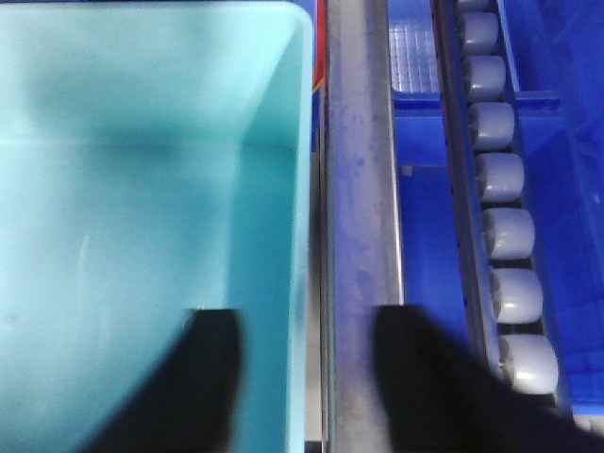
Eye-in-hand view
Which is farther out, the spot at x=161, y=67 or the spot at x=578, y=92? Reply in plain English. Answer: The spot at x=578, y=92, by depth.
Please estimate how far the spot at x=391, y=132 lies from the spot at x=582, y=33. Report lengths in cm. Reply in plain English. Answer: I get 13.1 centimeters.
What's the spatial distance between the spot at x=189, y=242 and the spot at x=139, y=107, in cm? Reply in plain English. Answer: Straight line: 7.8 centimeters.
